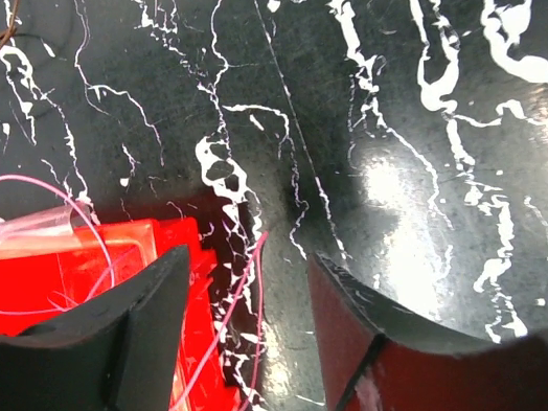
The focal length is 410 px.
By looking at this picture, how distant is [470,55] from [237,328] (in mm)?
202

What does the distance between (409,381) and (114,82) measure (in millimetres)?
241

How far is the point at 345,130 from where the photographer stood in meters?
0.23

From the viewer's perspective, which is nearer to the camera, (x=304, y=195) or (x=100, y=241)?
(x=100, y=241)

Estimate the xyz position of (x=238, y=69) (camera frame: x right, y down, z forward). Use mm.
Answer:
(-20, -78, 233)

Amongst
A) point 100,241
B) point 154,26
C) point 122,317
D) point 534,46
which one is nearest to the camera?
point 122,317

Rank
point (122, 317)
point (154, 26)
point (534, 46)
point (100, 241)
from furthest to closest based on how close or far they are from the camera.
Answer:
point (154, 26) > point (534, 46) > point (100, 241) > point (122, 317)

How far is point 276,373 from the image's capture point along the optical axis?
9.95 inches

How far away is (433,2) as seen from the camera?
0.22 m

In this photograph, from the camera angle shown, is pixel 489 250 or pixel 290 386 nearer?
pixel 489 250

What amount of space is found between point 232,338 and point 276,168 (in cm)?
10.9

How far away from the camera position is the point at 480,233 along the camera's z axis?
227mm

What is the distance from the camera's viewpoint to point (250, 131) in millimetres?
237

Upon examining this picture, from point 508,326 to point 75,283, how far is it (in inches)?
10.26

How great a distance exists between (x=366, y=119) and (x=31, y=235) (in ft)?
0.58

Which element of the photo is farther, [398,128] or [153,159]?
[153,159]

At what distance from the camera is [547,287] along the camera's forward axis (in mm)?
225

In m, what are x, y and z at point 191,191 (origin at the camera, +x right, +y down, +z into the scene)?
(-0.050, -0.008, 0.246)

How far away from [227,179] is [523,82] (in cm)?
16.6

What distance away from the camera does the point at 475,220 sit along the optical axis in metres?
0.23

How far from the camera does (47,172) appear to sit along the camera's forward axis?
25.8cm

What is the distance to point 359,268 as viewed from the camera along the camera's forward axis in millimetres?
238

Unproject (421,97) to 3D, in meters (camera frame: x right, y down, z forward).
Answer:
(0.079, -0.058, 0.222)
